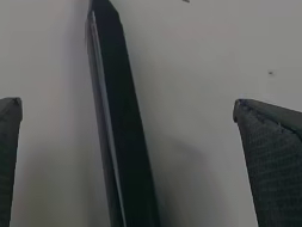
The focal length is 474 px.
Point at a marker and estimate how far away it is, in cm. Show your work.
Position in the image: (124, 183)
Endpoints: (104, 172), (149, 164)
Span in the image = √((149 - 104)² + (172 - 164)²) = 46 px
Actual span ≈ 1.0 cm
Distance from the camera = focal length × actual span / span in the image = 474 × 1.0 / 46 = 10.3 cm
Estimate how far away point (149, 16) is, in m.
0.136
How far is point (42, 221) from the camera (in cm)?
10.0
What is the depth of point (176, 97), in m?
0.121
